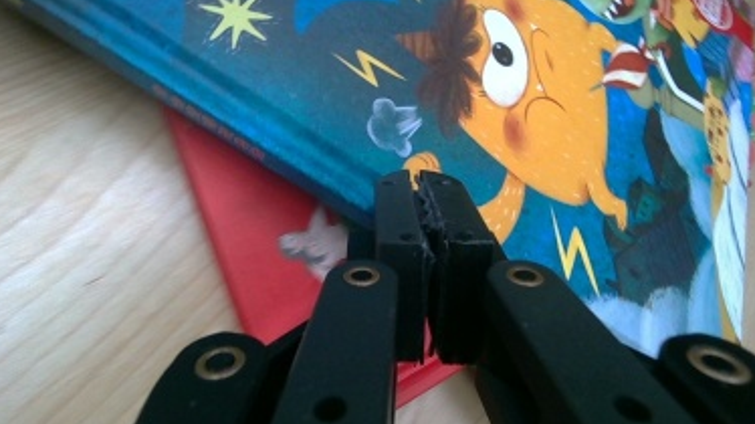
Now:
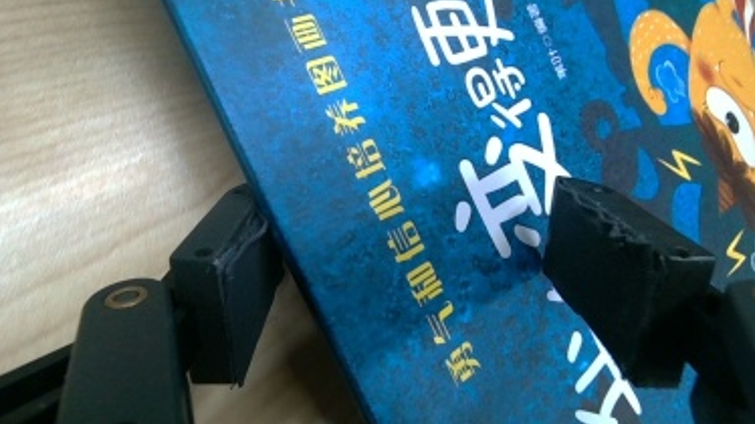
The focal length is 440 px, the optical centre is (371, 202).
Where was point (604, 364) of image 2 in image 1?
hidden
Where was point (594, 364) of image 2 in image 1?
hidden
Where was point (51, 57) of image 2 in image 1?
out of view
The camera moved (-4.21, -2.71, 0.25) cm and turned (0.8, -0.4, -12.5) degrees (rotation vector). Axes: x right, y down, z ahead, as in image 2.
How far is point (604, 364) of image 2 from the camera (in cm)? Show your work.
In image 1: hidden, so can't triangulate
Depth by eye ≈ 10.2 cm
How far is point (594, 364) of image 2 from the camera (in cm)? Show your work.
In image 1: hidden, so can't triangulate
Depth by eye ≈ 10.1 cm
